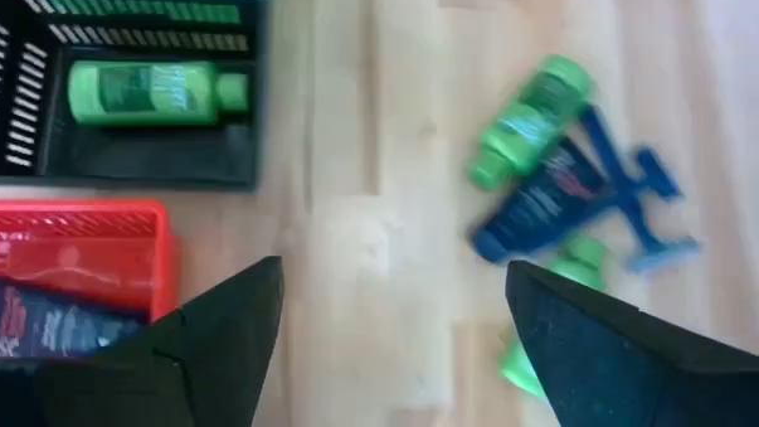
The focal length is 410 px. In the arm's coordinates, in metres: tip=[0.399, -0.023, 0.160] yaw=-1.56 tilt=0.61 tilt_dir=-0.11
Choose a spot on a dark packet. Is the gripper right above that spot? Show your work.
Dark packet: at (29, 314)
Going straight down, the gripper lands at: (358, 295)
Offset right in the image ≈ -0.176 m
Offset up in the image ≈ -0.010 m
Image right, in the arm's axes = (cos(yaw), sin(yaw)) = (cos(-1.56), sin(-1.56)) = (0.011, -1.000)
Image up, in the arm's axes = (-sin(yaw), cos(yaw)) = (1.000, 0.011)
Move = offset right × image right + offset up × image up = -0.176 × (0.011, -1.000) + (-0.010) × (1.000, 0.011) = (-0.012, 0.176) m
Goal = tip + move = (0.399, -0.023) + (-0.012, 0.176) = (0.387, 0.153) m
Length of the move = √((-0.012)² + 0.176²) = 0.176 m
Lined up (within 0.02 m)? 0.176 ≥ 0.02, so no
